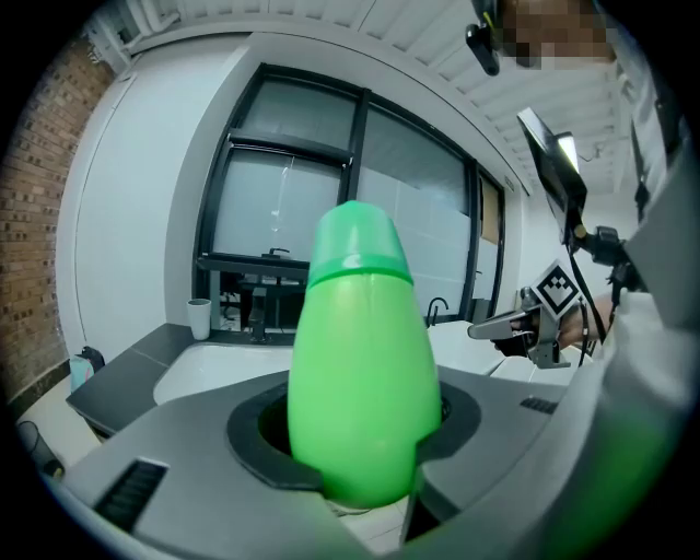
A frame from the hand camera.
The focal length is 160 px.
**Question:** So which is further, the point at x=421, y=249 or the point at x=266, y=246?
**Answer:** the point at x=421, y=249

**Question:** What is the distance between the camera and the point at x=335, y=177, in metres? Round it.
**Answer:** approx. 1.07 m

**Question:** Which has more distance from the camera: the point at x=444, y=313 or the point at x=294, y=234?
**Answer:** the point at x=444, y=313

